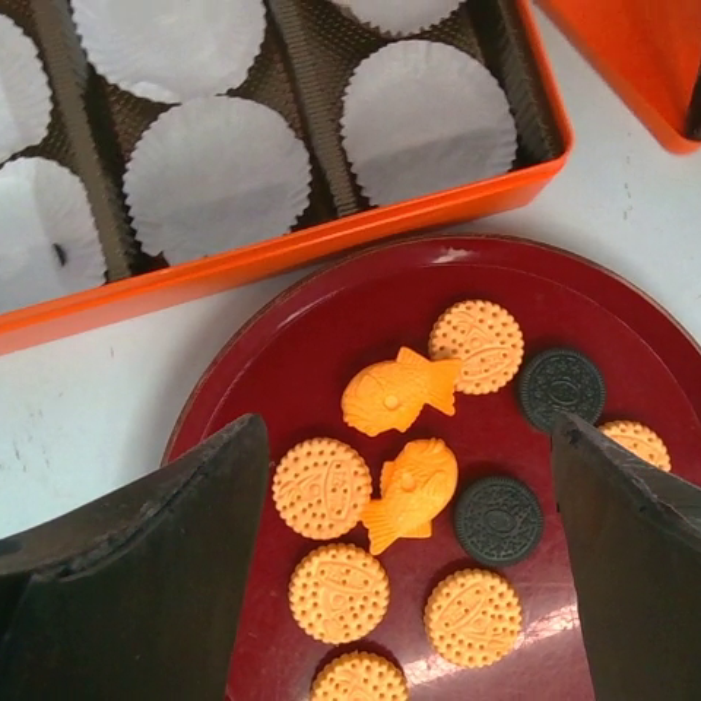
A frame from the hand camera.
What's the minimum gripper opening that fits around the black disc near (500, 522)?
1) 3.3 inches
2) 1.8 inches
2
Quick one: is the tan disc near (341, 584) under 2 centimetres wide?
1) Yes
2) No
2
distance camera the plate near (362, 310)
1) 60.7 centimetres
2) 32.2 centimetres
2
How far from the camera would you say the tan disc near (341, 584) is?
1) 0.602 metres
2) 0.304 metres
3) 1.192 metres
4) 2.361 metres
2
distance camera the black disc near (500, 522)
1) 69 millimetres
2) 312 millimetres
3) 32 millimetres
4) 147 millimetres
2
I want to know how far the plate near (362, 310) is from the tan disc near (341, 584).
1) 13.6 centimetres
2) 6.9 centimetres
1
